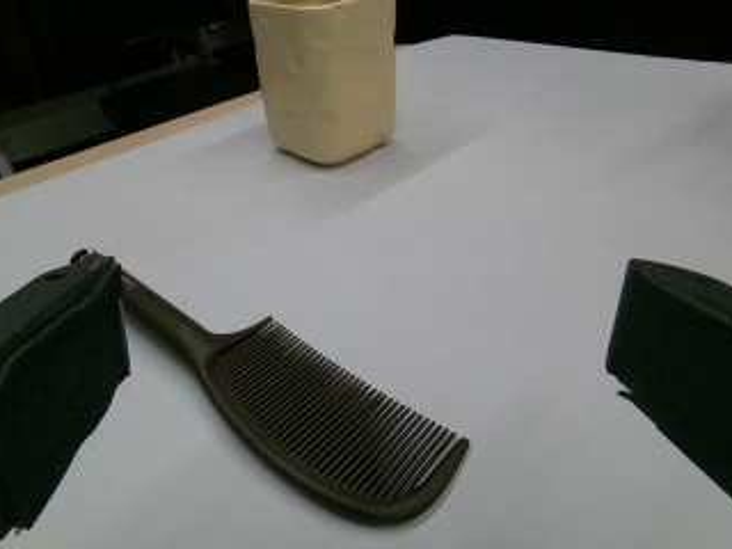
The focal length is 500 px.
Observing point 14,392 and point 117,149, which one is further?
point 117,149

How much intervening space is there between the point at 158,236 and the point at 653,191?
0.310m

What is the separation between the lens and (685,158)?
0.355 metres

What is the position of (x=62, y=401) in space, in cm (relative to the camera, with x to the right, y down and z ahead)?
(-4.5, 1.9, 7.1)

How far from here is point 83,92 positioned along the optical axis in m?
1.493

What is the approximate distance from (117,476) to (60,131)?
1.636m

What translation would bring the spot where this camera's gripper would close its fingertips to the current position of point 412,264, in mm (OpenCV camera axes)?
(23, -8, 157)

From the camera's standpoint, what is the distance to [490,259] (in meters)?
0.269

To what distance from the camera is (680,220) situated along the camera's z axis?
292 millimetres

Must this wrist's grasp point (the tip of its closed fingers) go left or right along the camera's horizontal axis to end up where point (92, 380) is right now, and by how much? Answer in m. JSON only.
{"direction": "left", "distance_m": 0.047}

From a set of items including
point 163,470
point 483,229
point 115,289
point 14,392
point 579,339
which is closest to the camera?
point 14,392

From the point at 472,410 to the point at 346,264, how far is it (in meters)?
0.111

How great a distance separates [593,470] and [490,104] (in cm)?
36.7

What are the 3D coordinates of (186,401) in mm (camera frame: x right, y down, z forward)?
(-74, 52, 199)

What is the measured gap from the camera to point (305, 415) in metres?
0.191

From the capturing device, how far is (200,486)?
0.169m

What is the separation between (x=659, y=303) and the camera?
83mm

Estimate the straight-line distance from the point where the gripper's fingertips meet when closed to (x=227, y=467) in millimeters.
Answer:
105

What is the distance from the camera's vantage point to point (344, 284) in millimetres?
257

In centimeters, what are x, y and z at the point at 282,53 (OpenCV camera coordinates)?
(-5.7, -14.9, 33.2)

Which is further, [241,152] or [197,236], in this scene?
[241,152]

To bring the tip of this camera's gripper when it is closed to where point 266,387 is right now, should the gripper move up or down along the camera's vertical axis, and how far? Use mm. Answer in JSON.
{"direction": "down", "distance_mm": 44}

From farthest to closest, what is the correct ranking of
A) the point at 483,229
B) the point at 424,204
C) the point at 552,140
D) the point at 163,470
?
the point at 552,140 → the point at 424,204 → the point at 483,229 → the point at 163,470

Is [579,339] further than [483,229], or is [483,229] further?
[483,229]

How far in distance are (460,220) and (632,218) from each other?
0.318 ft

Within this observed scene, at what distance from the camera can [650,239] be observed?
279mm

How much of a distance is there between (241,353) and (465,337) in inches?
3.89
